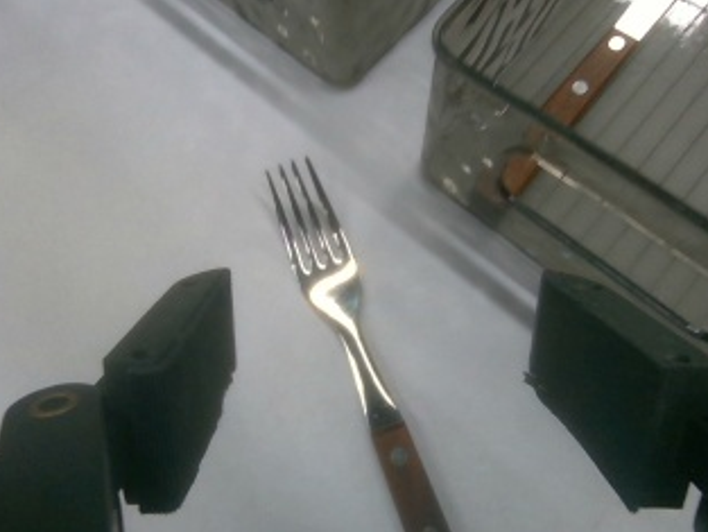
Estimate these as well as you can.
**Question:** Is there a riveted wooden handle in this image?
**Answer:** yes

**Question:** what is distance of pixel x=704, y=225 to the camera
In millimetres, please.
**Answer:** 118 mm

